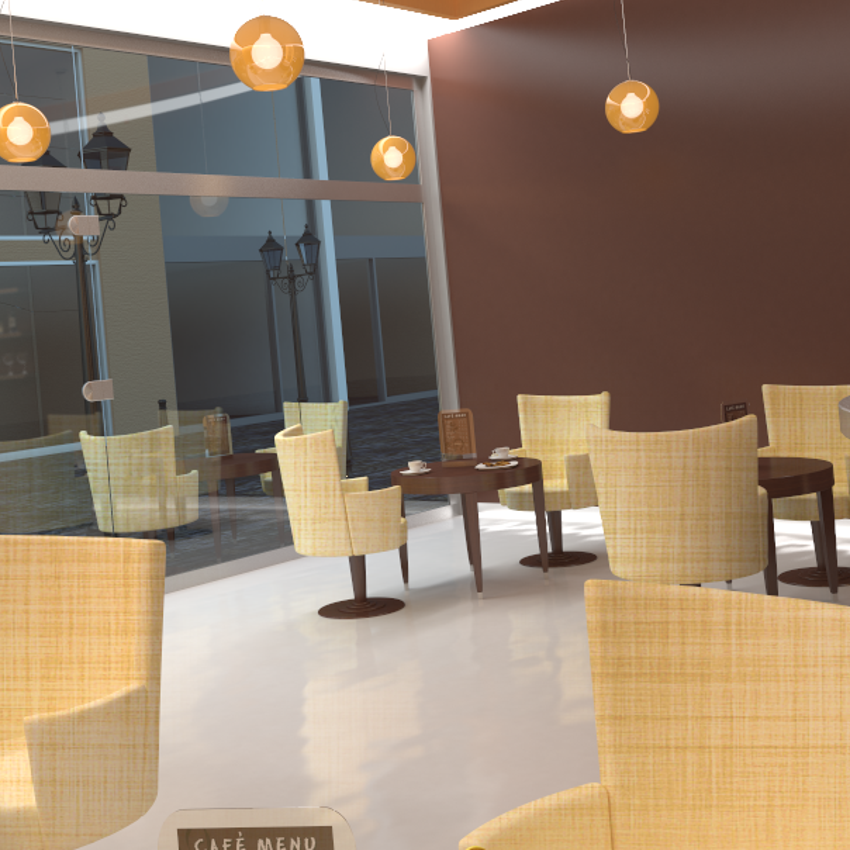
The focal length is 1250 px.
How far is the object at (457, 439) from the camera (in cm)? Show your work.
Edge pixels: (453, 409), (459, 461)
Actual size ≈ 30.3 cm
Size in the image = √((459 - 453)² + (461 - 409)²) = 52 px
Distance from the camera = focal length × actual size / size in the image = 1250 × 30.3 / 52 = 728.4 cm
